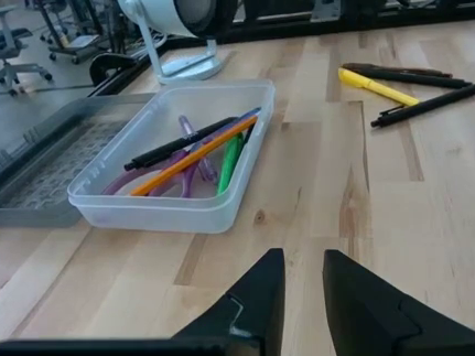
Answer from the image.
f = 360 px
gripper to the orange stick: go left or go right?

left

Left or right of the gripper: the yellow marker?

right

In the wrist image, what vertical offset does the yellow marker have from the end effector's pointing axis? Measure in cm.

4.9 centimetres up

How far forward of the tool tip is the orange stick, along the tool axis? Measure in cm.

19.3 centimetres

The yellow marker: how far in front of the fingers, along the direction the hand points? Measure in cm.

37.3 centimetres

